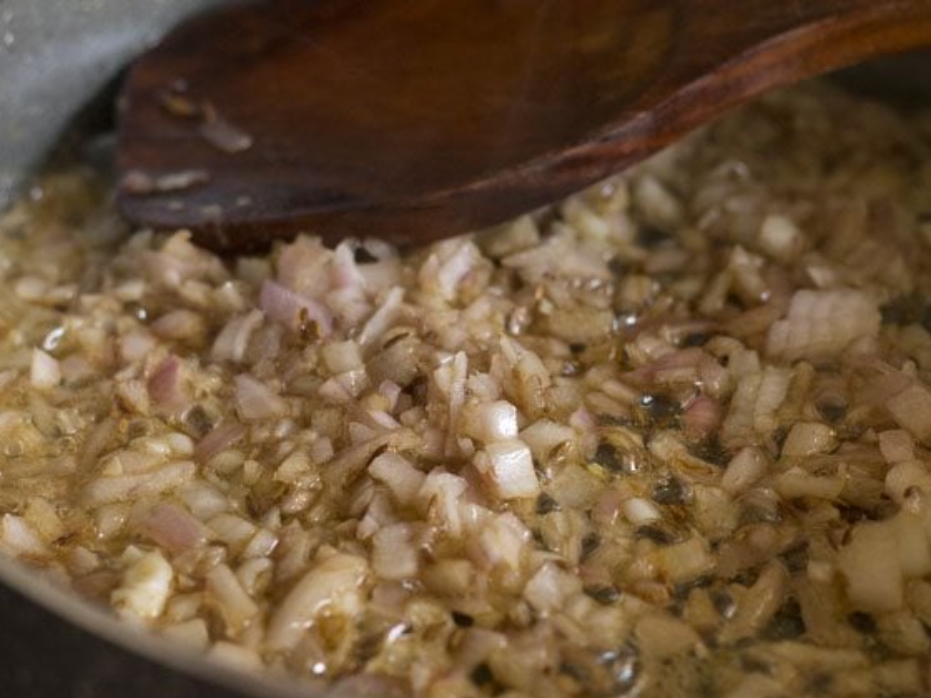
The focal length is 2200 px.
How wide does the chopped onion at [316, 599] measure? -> 0.7 centimetres.
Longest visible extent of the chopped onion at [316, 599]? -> 1.6 centimetres.
